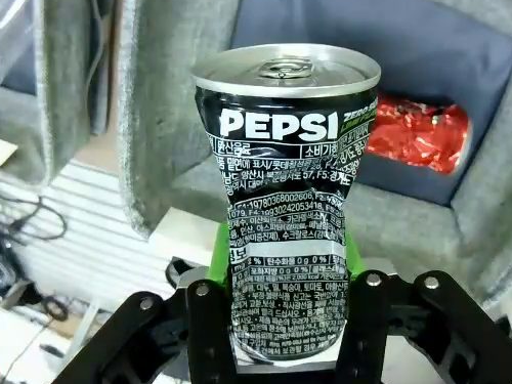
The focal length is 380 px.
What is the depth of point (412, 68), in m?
0.258
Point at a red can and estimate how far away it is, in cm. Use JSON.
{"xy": [415, 136], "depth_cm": 23.9}
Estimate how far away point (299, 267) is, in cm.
11.4
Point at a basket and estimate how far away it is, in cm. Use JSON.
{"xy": [183, 58], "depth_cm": 24.9}
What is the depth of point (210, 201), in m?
0.295
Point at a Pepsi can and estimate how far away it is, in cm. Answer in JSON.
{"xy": [285, 201], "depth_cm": 11.9}
